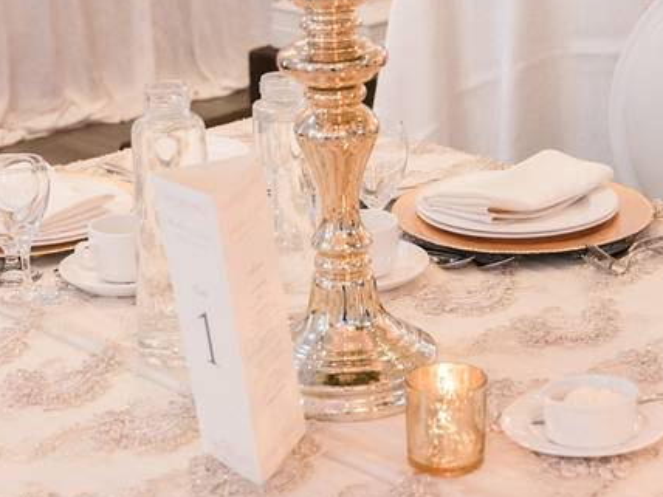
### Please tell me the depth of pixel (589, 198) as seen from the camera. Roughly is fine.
3.3 m.

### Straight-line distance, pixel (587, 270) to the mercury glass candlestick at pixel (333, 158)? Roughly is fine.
0.5 m.

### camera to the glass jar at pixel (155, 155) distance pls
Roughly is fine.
2.9 m.

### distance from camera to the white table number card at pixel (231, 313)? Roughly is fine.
2.6 m.

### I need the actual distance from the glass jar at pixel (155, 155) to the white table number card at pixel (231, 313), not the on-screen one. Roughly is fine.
0.4 m.

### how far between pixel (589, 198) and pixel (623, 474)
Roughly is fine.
0.8 m.

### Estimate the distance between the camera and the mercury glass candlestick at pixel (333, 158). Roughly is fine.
2.8 m.

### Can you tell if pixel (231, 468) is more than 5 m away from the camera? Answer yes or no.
No.

